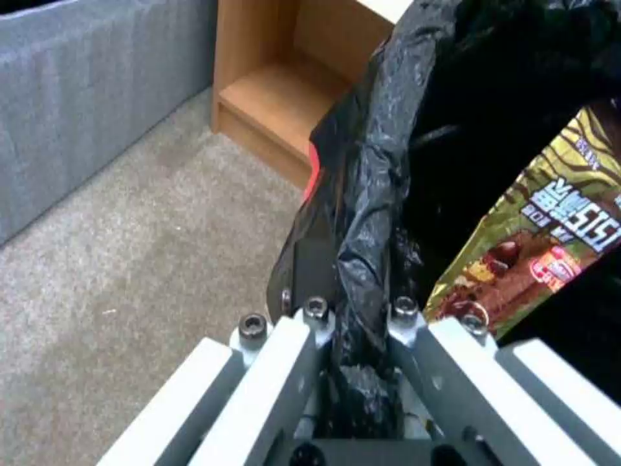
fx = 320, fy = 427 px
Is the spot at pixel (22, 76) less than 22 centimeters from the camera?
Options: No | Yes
No
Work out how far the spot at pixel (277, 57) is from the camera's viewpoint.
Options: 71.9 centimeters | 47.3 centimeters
71.9 centimeters
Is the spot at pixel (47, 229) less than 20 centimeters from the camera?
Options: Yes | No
No
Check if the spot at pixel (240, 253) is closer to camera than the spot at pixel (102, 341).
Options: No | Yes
No
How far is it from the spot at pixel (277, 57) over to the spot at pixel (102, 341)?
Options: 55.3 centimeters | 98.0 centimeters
55.3 centimeters
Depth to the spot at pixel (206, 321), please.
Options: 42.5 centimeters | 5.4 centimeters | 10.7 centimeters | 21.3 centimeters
42.5 centimeters
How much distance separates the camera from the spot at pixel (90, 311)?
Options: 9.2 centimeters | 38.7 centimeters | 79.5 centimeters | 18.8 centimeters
38.7 centimeters
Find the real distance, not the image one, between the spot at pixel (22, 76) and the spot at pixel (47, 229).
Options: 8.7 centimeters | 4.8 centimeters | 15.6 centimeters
15.6 centimeters
